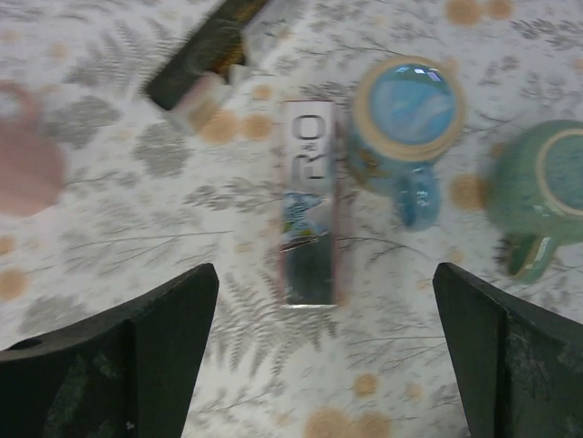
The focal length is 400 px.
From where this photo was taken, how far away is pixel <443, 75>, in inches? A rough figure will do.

about 11 inches

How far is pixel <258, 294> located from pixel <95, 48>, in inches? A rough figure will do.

about 12 inches

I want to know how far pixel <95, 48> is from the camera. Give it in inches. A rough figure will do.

about 17 inches

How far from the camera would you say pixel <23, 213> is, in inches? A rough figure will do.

about 16 inches

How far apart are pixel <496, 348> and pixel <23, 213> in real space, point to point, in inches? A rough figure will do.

about 17 inches

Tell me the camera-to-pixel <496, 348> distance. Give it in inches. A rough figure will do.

about 4 inches

